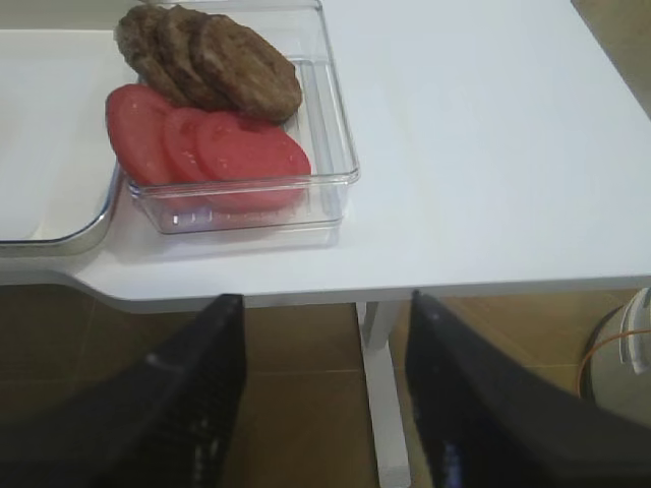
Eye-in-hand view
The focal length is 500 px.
Q: How far away from the viewer does the point at (x=290, y=432) sit? Reply in plain English.
A: Roughly 39.7 in from the viewpoint.
Q: What is the depth value of the table leg at (x=375, y=408)? Reply in plain English.
A: Its depth is about 40.0 in.
Q: How far back from the lens is the point at (x=13, y=271)? Reply in plain English.
A: About 11.8 in.
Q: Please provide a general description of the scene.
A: A white table holds a clear container with brown, patty-like pieces and red, rounded slices, beside a shallow metal tray. Two dark, blurred gripper fingers extend into the view from the bottom edge. A brown floor and a light-coloured table support are visible below the tabletop.
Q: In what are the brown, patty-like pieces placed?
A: In a clear container
Q: Guess how far the point at (x=278, y=127) is from the lens. Reply in plain English.
A: 15.0 in.
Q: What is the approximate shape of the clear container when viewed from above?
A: Rectangular
